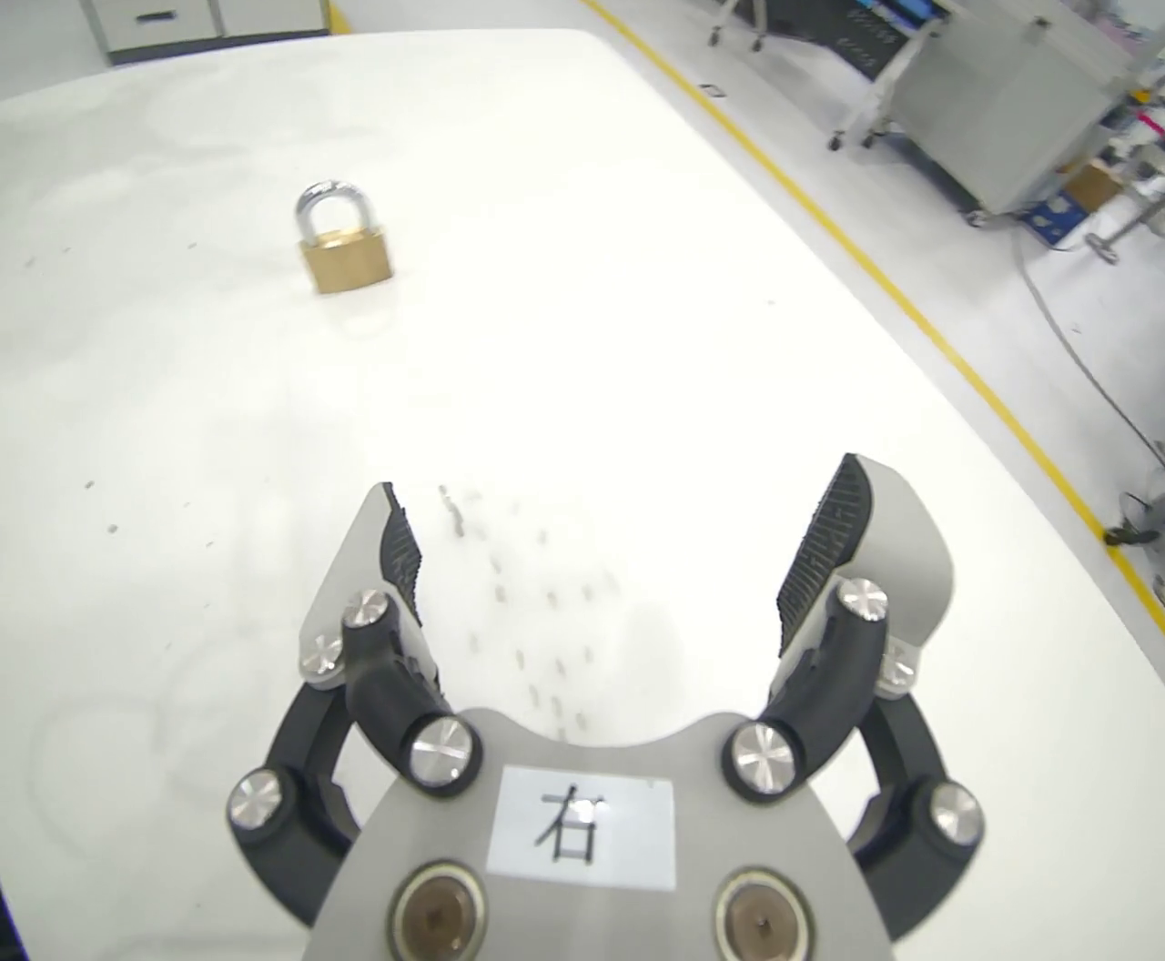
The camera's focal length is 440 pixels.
Is the breadth of the brass padlock smaller than 80mm?
yes
depth from camera for the silver shackle
Give it in millimetres.
218mm
In the actual world, the brass padlock at column 349, row 258 is how far from the silver shackle at column 329, row 188 (millimetres)?
35mm
